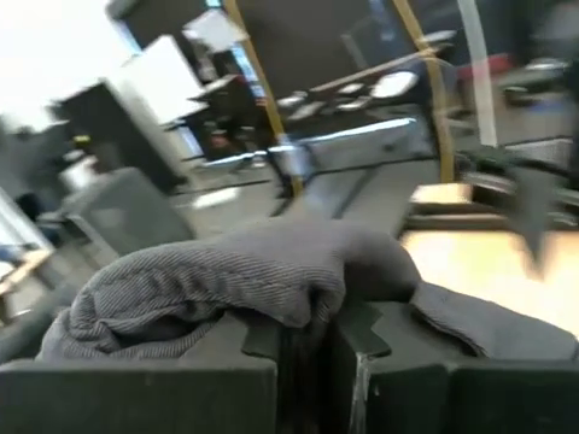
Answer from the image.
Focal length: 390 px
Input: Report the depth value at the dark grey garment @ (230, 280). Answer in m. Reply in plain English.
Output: 0.09 m.
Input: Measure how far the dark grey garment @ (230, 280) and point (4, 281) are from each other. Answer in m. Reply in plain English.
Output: Looks like 3.12 m.
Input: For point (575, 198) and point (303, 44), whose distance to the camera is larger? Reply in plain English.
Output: Point (303, 44).
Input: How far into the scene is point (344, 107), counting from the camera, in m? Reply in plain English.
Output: Approximately 3.04 m.
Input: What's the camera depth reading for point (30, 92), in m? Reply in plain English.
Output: About 3.24 m from the camera.
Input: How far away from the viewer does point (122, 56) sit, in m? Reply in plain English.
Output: I'd estimate 3.57 m.
